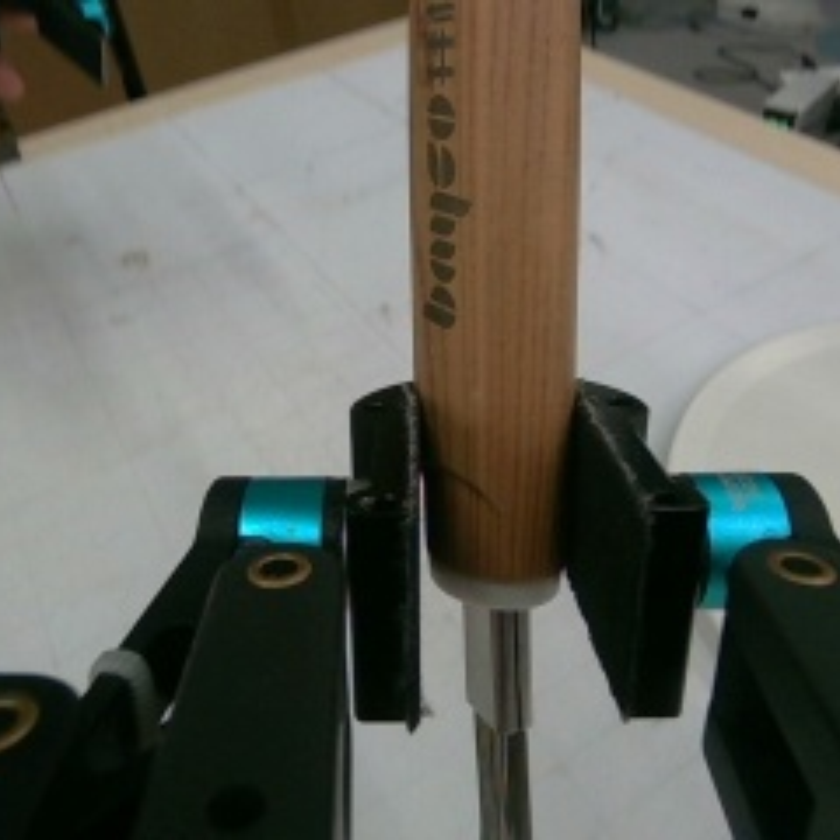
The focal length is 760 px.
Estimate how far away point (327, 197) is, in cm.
45.1
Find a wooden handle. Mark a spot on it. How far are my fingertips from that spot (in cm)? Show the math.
Where the fingertips would meet: pixel (472, 463), depth ≈ 11.2 cm
Wooden handle: pixel (491, 50), depth ≈ 7.8 cm
Forward = object depth - fingertip depth = 7.8 - 11.2 = -3.4 cm
Right of the fingertips ≈ -0.1 cm
Down from the fingertips ≈ -4.5 cm
Total distance = √(forward² + right² + down²) = √((-3.4)² + (-0.1)² + (-4.5)²) = 5.6 cm
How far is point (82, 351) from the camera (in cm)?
36.7
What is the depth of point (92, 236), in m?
0.444
